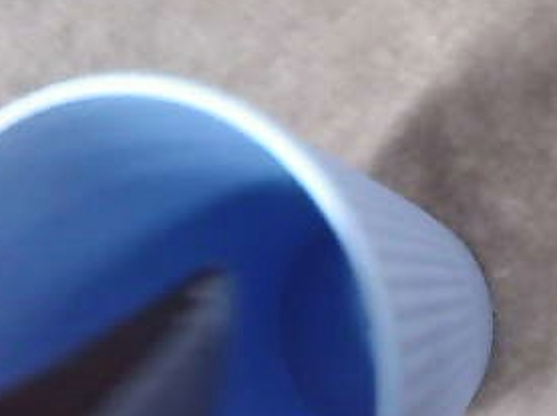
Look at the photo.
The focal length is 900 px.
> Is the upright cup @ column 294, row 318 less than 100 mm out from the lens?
no
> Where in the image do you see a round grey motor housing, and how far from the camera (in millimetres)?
I don't see the round grey motor housing anywhere in the frame.
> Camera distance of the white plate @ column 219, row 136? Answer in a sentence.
I'd need a view that shows the white plate, and this one doesn't.
